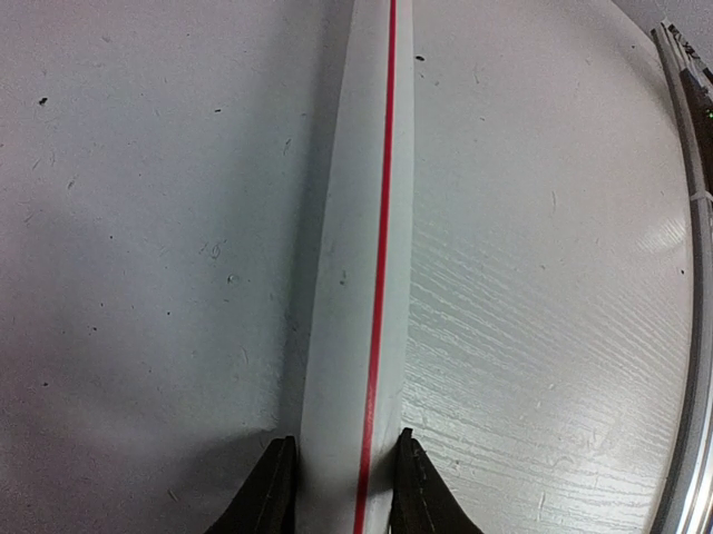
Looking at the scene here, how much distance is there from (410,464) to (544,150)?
14.7cm

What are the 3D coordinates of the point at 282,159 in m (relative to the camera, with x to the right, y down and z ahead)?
(-0.020, -0.031, 0.115)

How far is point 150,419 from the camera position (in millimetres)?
85

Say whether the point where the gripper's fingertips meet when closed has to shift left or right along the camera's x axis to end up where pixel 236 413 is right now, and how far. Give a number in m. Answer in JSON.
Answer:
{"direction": "left", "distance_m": 0.030}

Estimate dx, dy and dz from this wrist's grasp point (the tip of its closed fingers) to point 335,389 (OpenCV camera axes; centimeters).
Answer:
(-0.3, -1.8, 0.1)

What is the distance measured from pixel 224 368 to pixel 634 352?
181 millimetres

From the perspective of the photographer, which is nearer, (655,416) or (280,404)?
(280,404)

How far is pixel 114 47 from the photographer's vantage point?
107 millimetres

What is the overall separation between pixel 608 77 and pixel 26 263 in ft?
1.110

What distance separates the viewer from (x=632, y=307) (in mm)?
151

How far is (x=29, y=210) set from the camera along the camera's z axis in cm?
8.7

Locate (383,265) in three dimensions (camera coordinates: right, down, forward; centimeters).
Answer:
(1.1, 0.2, 10.9)

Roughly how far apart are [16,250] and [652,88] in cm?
43.5

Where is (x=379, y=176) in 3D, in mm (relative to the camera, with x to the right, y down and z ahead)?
(10, -26, 117)

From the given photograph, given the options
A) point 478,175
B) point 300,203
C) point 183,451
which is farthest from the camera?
point 478,175

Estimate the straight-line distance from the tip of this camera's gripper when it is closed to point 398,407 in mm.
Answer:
20

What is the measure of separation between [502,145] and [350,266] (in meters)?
0.092

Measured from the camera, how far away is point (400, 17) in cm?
15.1

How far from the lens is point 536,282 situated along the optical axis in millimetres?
134

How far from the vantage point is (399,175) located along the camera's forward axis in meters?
0.125

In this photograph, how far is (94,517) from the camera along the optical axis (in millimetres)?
72

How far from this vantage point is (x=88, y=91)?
0.331ft

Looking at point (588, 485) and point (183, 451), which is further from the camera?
point (588, 485)

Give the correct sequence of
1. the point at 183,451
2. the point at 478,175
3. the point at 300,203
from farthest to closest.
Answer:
the point at 478,175 → the point at 300,203 → the point at 183,451

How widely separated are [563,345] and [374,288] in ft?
0.280

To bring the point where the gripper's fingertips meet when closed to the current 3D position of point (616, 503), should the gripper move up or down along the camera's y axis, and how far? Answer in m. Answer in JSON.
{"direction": "down", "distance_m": 0.063}

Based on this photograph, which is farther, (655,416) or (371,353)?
(655,416)
